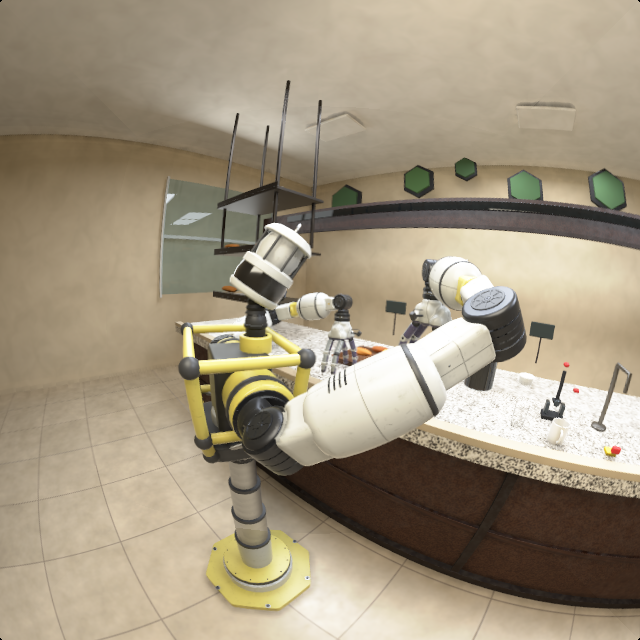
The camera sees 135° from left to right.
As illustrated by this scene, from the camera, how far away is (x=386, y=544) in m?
1.205

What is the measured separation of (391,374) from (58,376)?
4444 millimetres

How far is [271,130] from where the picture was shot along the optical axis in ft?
10.224

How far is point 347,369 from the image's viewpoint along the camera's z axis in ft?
1.616

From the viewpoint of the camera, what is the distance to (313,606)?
0.817m

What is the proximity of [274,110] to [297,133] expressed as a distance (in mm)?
676

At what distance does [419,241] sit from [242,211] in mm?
3010

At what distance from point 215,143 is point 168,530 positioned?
4.687 meters

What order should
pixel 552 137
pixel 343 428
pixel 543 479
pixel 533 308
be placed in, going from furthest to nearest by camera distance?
pixel 533 308, pixel 552 137, pixel 543 479, pixel 343 428

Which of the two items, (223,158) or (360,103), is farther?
(223,158)

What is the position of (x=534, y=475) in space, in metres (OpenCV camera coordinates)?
(0.805, 0.584, 0.676)

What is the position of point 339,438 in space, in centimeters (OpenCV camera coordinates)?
(3.3, 20.0, 42.8)

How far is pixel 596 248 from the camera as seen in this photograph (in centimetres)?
236.3

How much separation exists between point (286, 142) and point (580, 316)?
5.119m

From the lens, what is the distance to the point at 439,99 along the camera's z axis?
2.031 m

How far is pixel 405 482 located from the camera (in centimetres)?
116.3

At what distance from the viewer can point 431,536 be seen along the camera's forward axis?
105.7cm

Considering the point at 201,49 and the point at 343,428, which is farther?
the point at 201,49

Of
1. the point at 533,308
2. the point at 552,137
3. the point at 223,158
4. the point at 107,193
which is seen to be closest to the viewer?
the point at 552,137

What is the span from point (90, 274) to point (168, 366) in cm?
195.2

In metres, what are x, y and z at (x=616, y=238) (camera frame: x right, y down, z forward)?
(2.705, -0.743, 1.321)

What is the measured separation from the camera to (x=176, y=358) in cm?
407.2

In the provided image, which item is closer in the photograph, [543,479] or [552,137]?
[543,479]
